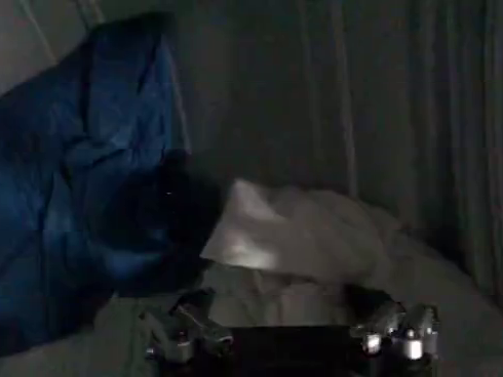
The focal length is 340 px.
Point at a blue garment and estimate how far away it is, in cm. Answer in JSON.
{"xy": [65, 206], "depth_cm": 31.4}
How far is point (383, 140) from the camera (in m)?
0.234
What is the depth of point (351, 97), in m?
0.234
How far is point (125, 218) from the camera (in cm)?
27.7
